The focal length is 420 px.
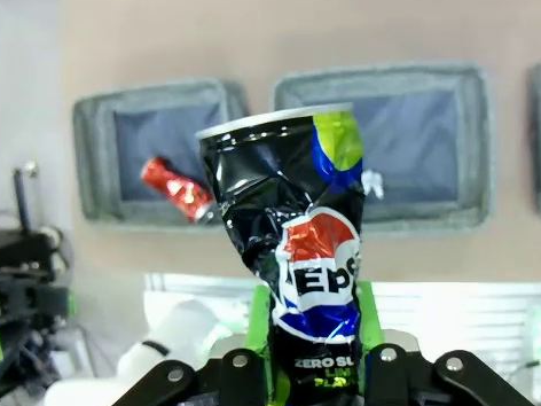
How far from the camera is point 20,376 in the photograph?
2.284 meters

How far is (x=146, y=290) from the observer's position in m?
0.938

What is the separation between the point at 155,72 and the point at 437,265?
553 mm

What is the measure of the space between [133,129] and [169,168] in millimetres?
110

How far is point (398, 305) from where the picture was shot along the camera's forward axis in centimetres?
77.7

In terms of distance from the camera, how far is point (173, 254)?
72.9 centimetres

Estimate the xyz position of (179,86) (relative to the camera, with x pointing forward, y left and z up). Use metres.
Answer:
(0.599, 0.136, 0.171)

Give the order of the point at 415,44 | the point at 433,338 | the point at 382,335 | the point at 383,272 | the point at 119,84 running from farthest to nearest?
the point at 433,338
the point at 119,84
the point at 383,272
the point at 415,44
the point at 382,335

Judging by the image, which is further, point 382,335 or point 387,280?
point 387,280

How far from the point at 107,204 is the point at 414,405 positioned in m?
0.718

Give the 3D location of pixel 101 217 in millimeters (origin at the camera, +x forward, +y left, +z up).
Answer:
(708, 300, -25)

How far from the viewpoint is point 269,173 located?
0.109 m

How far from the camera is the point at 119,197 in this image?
0.733 m

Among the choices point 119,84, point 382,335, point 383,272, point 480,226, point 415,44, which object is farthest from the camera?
point 119,84

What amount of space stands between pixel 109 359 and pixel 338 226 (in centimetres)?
228.4

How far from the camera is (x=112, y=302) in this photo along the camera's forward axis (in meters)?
1.953

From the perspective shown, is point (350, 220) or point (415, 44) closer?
point (350, 220)

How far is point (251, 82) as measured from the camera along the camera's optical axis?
2.071 ft

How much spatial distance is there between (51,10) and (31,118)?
1.829 feet

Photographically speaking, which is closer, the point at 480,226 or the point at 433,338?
the point at 480,226

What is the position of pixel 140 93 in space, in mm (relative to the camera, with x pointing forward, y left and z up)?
(642, 210, 175)

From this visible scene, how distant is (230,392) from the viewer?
0.314ft

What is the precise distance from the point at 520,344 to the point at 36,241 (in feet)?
6.378
